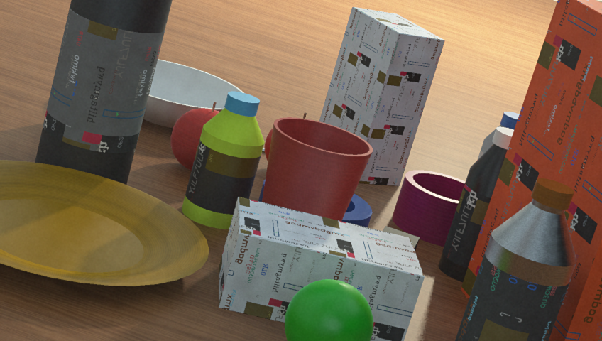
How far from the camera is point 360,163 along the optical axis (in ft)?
3.791

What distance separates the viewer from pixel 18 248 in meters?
1.045

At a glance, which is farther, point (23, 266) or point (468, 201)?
point (468, 201)

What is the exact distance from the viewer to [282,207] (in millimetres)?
1162

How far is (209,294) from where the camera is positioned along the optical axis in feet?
3.516

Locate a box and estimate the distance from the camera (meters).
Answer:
[382, 88], 1.431 meters

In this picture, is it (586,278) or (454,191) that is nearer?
(586,278)

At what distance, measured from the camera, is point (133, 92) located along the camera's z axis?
1199 millimetres

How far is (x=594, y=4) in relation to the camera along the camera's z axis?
1130 mm

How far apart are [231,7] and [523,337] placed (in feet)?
4.214

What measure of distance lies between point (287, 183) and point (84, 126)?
0.195 m

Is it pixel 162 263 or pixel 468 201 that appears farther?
pixel 468 201

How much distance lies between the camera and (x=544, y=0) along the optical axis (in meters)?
3.387

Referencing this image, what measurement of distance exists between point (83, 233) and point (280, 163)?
180 mm

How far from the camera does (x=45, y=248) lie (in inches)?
41.71

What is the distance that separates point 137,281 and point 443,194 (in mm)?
489

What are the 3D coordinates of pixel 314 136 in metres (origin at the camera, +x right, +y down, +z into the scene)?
(0.012, -0.032, 1.219)

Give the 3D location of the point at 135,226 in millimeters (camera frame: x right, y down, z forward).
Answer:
(-143, 49, 1148)
